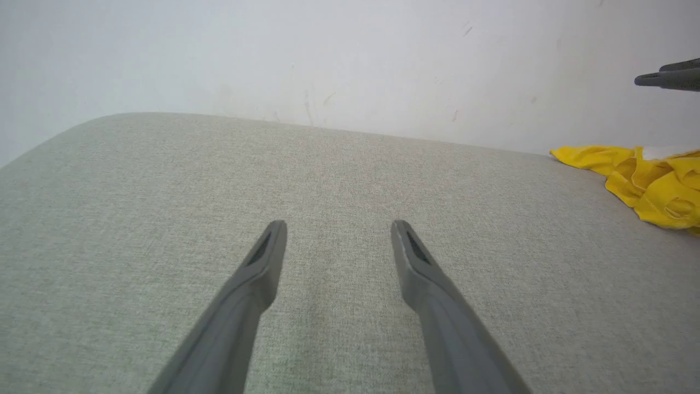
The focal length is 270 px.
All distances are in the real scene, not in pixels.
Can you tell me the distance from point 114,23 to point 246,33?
21.0 centimetres

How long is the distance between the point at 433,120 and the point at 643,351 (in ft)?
1.356

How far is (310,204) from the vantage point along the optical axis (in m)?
0.209

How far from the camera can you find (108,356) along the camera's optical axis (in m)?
0.118

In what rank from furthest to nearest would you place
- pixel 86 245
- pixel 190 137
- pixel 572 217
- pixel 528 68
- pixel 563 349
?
pixel 528 68
pixel 190 137
pixel 572 217
pixel 86 245
pixel 563 349

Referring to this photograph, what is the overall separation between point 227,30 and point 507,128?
50.5 cm

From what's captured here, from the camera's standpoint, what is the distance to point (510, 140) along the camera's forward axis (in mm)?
510

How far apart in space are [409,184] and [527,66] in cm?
35.4

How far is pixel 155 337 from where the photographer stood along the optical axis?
126 millimetres

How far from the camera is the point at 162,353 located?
0.121m

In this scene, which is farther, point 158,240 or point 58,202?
point 58,202

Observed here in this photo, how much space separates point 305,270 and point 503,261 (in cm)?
13.1

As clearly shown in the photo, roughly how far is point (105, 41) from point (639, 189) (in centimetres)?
75.1

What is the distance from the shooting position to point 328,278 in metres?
0.158

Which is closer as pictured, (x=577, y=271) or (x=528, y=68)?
(x=577, y=271)

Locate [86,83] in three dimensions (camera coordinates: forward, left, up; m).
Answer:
(0.459, 0.471, 0.193)

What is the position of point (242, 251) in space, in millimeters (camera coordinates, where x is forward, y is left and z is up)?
(168, 66, -38)

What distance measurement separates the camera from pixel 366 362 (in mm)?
126

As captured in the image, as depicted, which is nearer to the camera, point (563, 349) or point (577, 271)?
point (563, 349)

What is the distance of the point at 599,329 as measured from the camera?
0.150m

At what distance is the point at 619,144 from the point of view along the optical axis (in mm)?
506

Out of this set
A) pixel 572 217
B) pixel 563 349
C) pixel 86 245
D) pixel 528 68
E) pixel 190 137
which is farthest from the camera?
pixel 528 68

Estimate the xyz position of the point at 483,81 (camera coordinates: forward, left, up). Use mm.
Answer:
(445, -222, 184)
